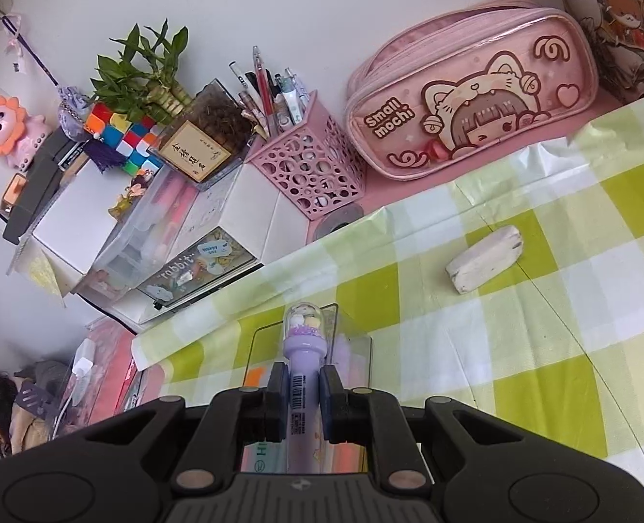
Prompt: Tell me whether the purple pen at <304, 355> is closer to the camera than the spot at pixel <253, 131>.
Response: Yes

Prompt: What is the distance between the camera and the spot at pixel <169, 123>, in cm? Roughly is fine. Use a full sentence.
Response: Along the camera's viewing axis, the spot at pixel <169, 123> is 32 centimetres out.

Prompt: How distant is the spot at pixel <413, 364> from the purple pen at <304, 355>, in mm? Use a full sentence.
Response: The segment joining the purple pen at <304, 355> and the spot at pixel <413, 364> has a length of 90 millimetres.

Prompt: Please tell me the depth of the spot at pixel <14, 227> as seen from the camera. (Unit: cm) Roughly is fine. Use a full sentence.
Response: The range from the camera to the spot at pixel <14, 227> is 27 centimetres.

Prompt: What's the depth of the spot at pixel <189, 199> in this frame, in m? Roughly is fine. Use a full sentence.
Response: The z-distance from the camera to the spot at pixel <189, 199> is 0.35 metres.

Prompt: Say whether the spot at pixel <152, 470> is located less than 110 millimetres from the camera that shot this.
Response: Yes

